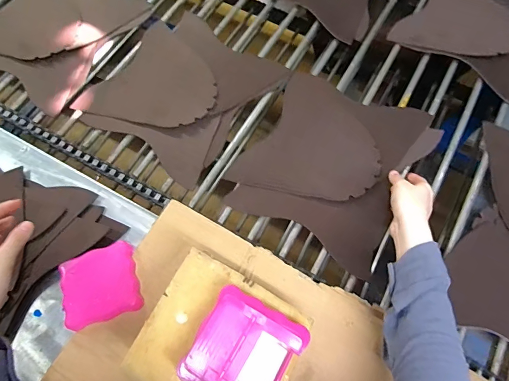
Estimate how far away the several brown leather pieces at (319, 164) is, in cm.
61.5
